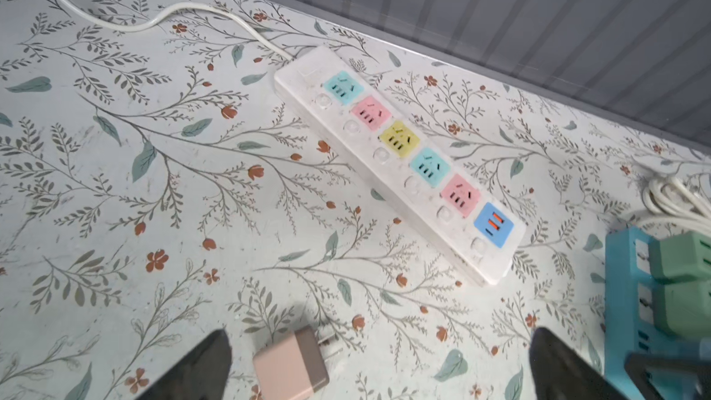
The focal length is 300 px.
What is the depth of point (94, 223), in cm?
25.2
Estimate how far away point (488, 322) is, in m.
0.292
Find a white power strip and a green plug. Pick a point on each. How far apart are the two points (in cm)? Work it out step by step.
White power strip: pixel (452, 211), depth ≈ 30.1 cm
Green plug: pixel (684, 258), depth ≈ 29.9 cm
Offset across the image ≈ 23.1 cm
Depth offset = 30.1 - 29.9 = 0.2 cm
Straight-line distance = √(offset across the image² + depth offset²) = √(23.1² + 0.2²) = 23.1 cm
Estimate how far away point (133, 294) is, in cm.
23.7
